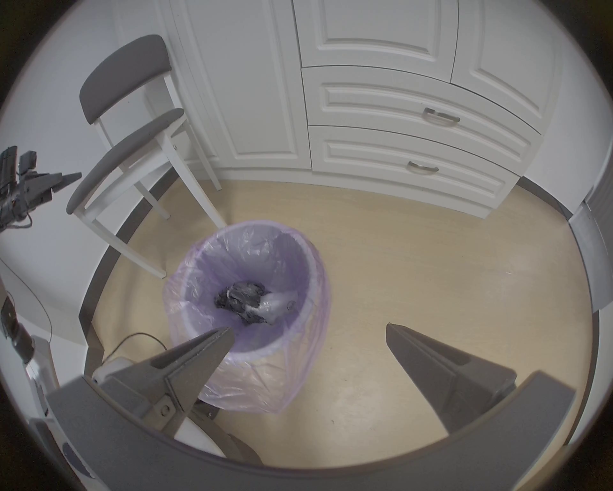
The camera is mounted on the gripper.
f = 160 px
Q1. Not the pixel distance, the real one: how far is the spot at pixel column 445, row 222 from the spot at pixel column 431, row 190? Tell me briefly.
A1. ~13.4cm

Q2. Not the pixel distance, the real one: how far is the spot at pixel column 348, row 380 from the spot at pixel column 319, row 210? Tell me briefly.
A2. ~54.4cm

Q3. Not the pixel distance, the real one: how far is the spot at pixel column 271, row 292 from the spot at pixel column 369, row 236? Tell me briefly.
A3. ~36.9cm

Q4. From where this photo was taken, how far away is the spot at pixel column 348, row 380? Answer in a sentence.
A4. It's about 32.3cm away.

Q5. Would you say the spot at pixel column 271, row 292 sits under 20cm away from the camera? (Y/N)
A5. N

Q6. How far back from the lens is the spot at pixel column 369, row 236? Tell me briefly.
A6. 53.2cm from the camera.

